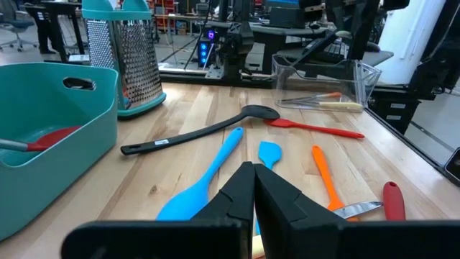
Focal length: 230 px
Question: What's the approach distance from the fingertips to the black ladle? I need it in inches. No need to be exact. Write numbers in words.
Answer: sixteen inches

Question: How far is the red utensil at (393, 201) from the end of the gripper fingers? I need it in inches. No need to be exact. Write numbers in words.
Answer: eleven inches

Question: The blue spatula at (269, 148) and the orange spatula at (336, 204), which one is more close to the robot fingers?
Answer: the orange spatula

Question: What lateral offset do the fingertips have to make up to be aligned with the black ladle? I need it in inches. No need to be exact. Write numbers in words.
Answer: two inches to the right

